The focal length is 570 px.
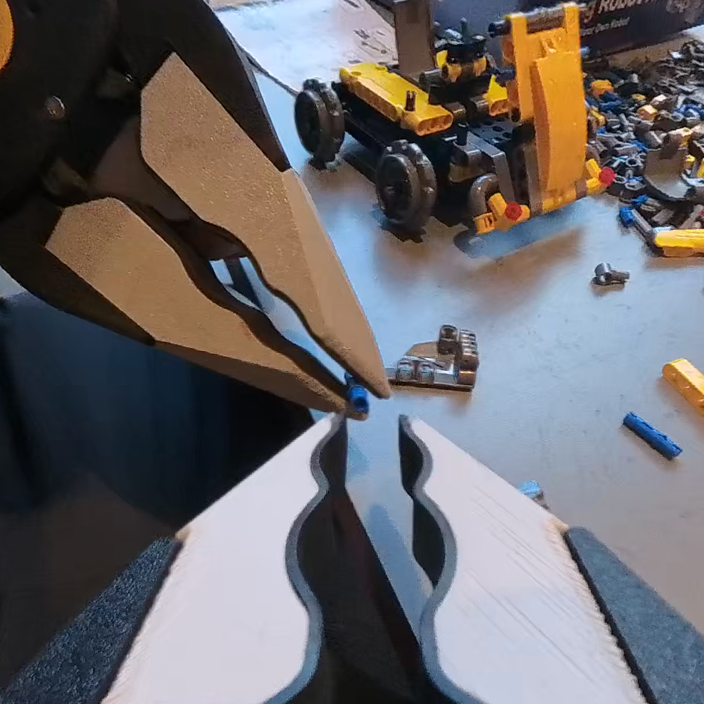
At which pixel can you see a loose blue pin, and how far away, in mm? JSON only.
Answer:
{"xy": [651, 435], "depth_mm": 210}

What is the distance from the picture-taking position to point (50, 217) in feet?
0.585

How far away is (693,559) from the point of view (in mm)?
175

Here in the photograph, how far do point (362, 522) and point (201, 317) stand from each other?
0.081 meters

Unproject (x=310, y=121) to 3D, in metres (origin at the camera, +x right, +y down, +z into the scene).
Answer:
(-0.021, -0.117, 0.349)

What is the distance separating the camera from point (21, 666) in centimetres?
21.4

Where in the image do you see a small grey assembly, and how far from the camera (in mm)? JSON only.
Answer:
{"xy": [435, 366], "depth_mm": 240}

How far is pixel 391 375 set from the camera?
0.235 metres

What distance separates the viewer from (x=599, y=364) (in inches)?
9.66

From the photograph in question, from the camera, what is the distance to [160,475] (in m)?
0.296

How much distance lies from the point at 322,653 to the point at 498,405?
171 mm

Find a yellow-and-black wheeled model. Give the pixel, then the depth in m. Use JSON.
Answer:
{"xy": [465, 144], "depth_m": 0.298}

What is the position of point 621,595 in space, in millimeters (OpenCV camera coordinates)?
(39, 36, 76)

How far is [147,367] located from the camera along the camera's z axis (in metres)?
0.345

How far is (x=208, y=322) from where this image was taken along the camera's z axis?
0.552ft
